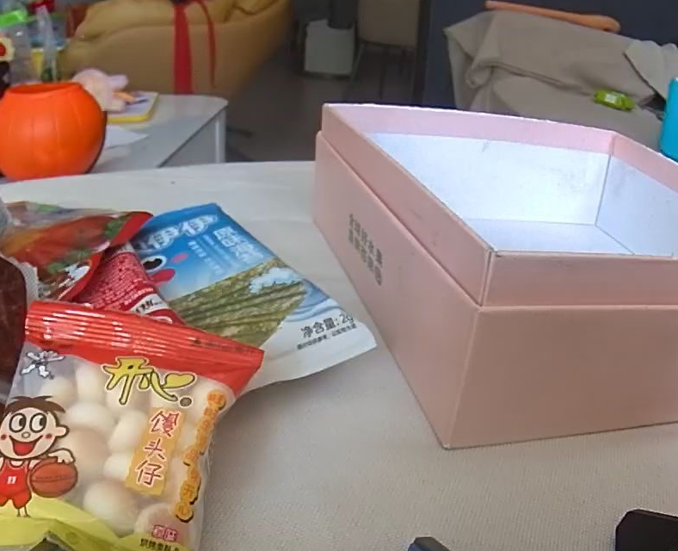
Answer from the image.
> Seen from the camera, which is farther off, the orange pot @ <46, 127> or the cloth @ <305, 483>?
orange pot
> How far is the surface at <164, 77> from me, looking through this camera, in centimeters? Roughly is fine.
188
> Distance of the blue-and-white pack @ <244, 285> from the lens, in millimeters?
236
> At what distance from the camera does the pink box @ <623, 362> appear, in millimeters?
197
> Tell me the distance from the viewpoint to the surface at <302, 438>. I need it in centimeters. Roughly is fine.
19
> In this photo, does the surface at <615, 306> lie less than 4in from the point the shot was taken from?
No
